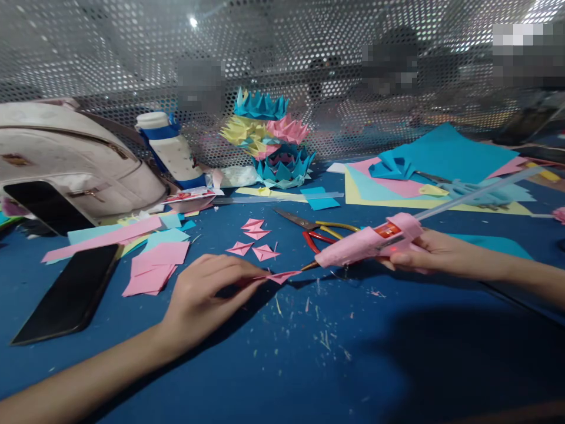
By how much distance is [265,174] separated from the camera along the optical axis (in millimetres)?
429

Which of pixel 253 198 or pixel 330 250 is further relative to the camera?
pixel 253 198

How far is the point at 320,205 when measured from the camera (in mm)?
386

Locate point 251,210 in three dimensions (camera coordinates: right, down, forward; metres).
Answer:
(-0.067, -0.005, 0.390)

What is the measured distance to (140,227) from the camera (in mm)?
342

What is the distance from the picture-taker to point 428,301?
0.23 meters

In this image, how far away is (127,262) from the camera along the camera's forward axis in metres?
0.29

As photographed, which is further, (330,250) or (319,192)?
(319,192)

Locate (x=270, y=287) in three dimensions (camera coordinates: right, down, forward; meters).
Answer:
(-0.017, 0.135, 0.248)

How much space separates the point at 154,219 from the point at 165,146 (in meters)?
0.21

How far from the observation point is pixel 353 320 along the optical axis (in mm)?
215

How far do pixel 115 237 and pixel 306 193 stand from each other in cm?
40.2

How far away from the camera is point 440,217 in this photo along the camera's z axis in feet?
1.10

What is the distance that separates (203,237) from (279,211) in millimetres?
159

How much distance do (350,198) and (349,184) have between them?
0.07 metres

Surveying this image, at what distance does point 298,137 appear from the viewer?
39.7 cm

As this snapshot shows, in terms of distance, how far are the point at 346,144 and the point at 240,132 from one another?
38.1 cm

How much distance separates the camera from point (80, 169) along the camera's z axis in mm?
293

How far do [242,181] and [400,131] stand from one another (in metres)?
0.61

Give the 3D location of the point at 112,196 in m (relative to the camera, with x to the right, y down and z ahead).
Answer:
(-0.340, -0.041, 0.342)
